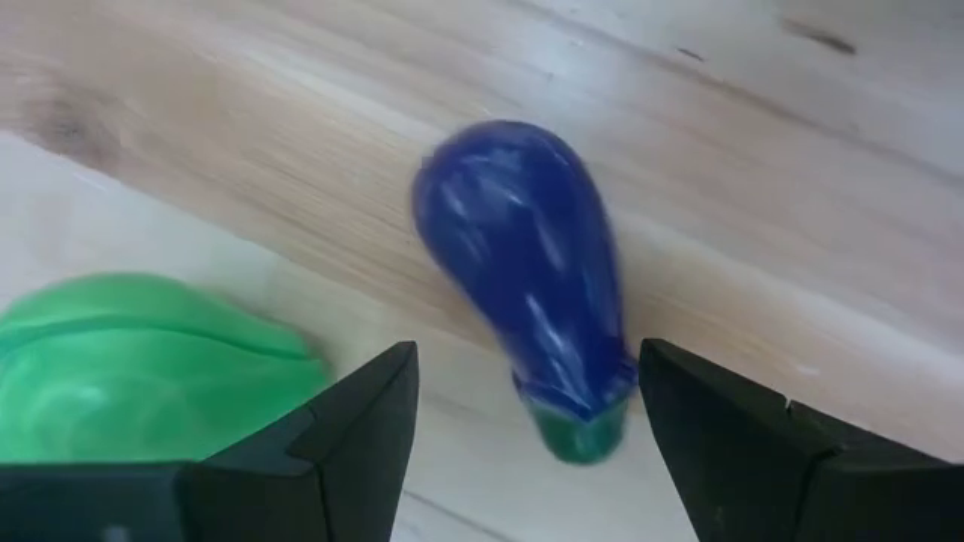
**Grasp planning: width of the purple eggplant toy at <526, 301>, in centimetres?**
About 2.8 cm, judging by the image.

**Along the viewing direction, how far away is the purple eggplant toy at <526, 301>, in centimetres?**
8.8 cm from the camera.

**Find the distance between the green toy at <136, 369> and the camera. I need it in centimetres.**
Close to 8.6 cm.

**how long is the purple eggplant toy at <526, 301>
I need it in centimetres.**
Estimated 6.2 cm.

**Report the point-to-point distance between the green toy at <136, 369> and the purple eggplant toy at <526, 301>. I need it in centimetres.**
Close to 7.0 cm.

